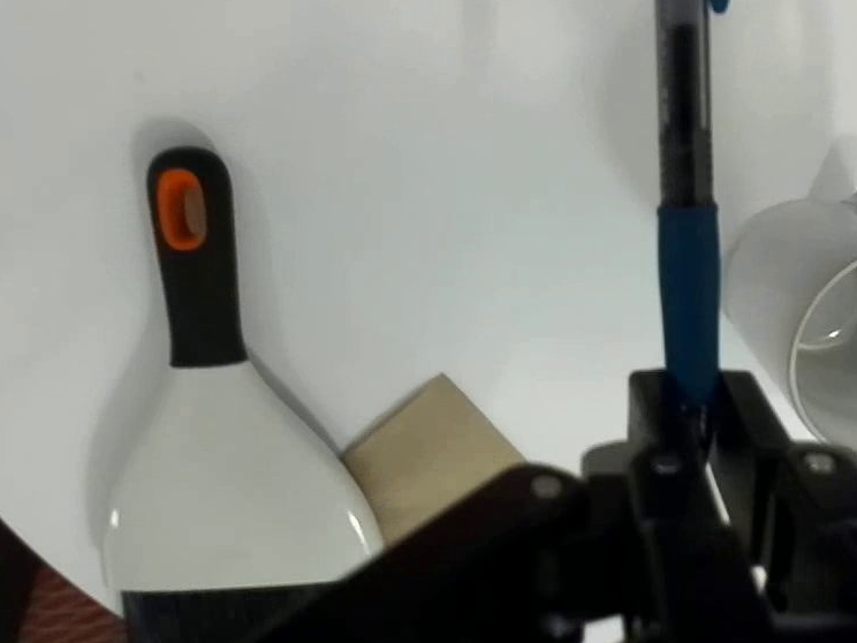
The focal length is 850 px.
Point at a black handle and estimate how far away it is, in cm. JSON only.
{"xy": [189, 187], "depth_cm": 38.2}
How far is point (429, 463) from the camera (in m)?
0.441
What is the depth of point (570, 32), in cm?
38.6
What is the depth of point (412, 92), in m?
0.392
